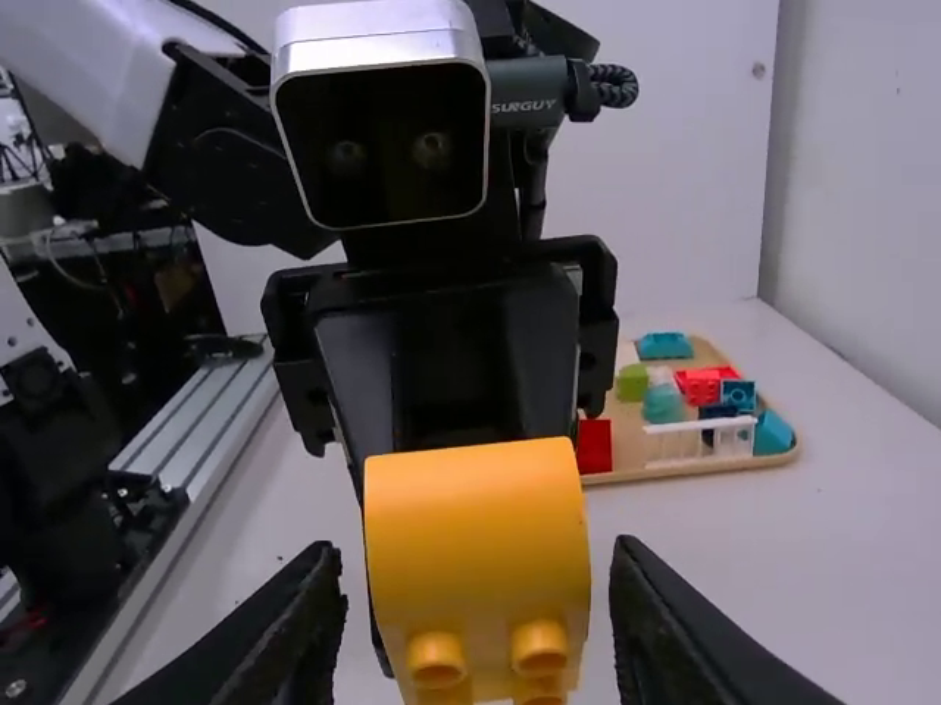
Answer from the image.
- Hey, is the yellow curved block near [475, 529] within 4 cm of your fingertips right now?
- Yep
